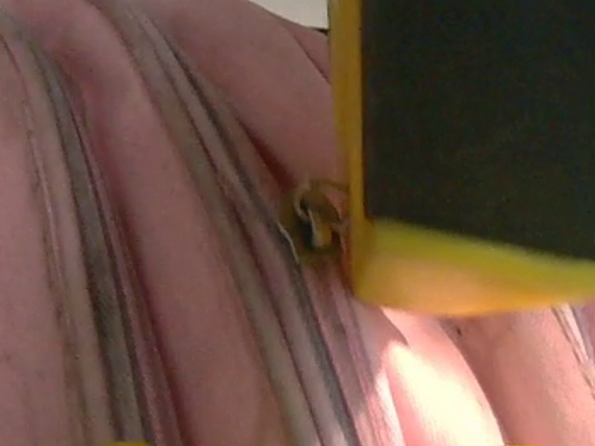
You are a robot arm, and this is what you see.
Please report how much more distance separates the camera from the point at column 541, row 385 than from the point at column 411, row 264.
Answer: It's 0.045 metres deeper.
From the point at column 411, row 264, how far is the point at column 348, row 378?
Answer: 0.027 metres or so.
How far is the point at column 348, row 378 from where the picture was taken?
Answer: I'd say 0.100 metres.
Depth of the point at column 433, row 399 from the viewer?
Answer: Looks like 0.109 metres.
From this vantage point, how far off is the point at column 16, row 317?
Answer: Estimated at 0.115 metres.
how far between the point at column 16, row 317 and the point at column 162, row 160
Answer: Around 0.036 metres, point to point.
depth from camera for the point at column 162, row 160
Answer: 0.119 metres from the camera.
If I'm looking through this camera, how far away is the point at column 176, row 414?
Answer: The camera is 0.105 metres from the point at column 176, row 414.
